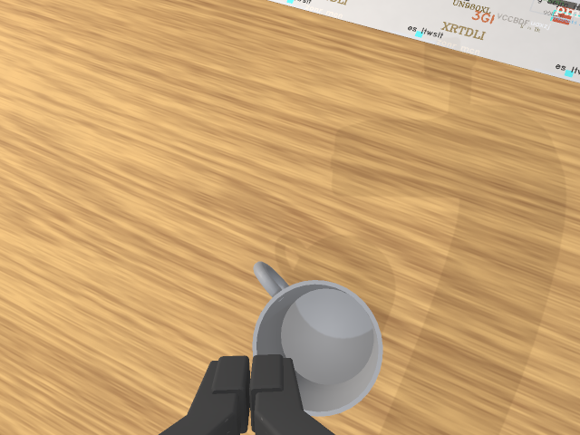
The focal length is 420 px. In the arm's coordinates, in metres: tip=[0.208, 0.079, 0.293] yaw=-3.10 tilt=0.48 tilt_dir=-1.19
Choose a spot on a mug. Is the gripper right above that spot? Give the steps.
Mug: pixel (320, 340)
Spot straight below the gripper: (327, 324)
Error right in the picture ≈ -0.008 m
Error up in the picture ≈ -0.014 m
Picture right, in the arm's axes = (cos(yaw), sin(yaw)) = (cos(-3.10), sin(-3.10)) = (-0.999, -0.042)
Picture up, in the arm's axes = (-sin(yaw), cos(yaw)) = (0.042, -0.999)
Move = error right × picture right + error up × picture up = -0.008 × (-0.999, -0.042) + (-0.014) × (0.042, -0.999) = (0.007, 0.014) m
Target = tip + move = (0.208, 0.079) + (0.007, 0.014) = (0.215, 0.093) m
Distance to move = √(0.007² + 0.014²) = 0.016 m
Lined up (within 0.02 m)? 0.016 < 0.02, so yes
